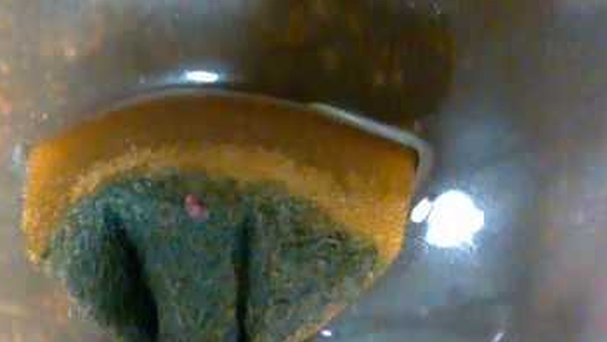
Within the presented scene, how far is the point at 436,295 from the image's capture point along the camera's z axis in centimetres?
10.3

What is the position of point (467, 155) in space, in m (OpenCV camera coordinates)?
(0.024, -0.002, 0.089)

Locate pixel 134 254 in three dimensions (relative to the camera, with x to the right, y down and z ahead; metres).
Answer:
(-0.022, 0.011, 0.071)

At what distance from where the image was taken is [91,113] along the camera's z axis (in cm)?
8.3

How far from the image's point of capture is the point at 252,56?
7.9 centimetres

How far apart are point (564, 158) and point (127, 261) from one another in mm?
66

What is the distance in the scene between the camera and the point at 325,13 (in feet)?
0.254

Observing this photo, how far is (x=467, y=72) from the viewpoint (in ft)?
0.273

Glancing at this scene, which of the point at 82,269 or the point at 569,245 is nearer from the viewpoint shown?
the point at 82,269

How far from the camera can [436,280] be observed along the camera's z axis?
10.1cm

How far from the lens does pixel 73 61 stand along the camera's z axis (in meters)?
0.080

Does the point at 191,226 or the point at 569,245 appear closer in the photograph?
the point at 191,226

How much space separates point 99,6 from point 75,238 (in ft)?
0.110

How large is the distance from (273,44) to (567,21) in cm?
3.9

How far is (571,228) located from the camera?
9.7 centimetres

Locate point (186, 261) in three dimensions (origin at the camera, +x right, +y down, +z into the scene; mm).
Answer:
(-15, 11, 69)

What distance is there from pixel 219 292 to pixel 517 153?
5.0cm

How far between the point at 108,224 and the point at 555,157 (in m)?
0.066

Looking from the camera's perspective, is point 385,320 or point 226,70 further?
point 385,320

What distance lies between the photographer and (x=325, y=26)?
0.078m

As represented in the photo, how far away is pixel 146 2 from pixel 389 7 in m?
0.033
